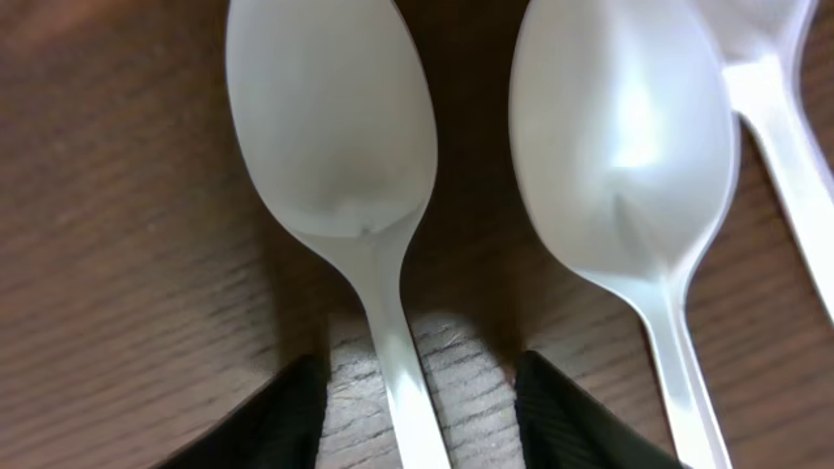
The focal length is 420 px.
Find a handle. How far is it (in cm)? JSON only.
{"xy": [696, 431], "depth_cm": 10.4}
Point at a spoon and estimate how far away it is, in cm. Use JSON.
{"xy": [623, 130], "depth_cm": 8.0}
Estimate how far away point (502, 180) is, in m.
0.09
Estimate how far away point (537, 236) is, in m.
0.09
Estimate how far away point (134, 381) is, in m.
0.10
